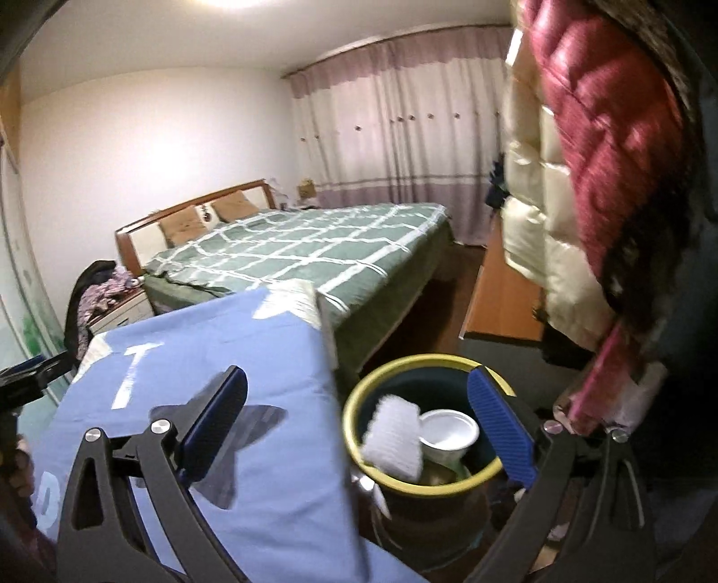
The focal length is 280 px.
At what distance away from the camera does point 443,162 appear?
2.59m

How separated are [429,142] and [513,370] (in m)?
2.70

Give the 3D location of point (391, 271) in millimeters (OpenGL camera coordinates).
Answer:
(153, 93, -1193)

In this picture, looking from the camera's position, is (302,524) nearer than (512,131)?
Yes

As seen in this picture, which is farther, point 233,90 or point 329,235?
point 233,90

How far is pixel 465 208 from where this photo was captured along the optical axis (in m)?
2.66

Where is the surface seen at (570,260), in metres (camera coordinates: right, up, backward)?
(0.240, 0.037, -0.240)

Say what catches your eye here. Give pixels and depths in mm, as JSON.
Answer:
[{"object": "white cup", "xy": [449, 433], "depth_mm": 368}, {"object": "foam netting", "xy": [395, 437], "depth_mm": 301}, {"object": "yellow-rimmed bin", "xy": [359, 404], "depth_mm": 358}]

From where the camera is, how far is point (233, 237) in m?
2.25

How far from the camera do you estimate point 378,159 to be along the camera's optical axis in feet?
9.66

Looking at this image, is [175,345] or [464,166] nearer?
[175,345]

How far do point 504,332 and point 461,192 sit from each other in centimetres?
242.6

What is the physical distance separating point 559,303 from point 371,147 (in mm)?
3170

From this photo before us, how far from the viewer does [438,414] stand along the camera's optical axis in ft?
1.26

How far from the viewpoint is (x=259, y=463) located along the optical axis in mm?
234

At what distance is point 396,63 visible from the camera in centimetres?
225.6

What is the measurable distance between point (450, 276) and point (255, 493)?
2.42 meters

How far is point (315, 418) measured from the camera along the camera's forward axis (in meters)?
0.29
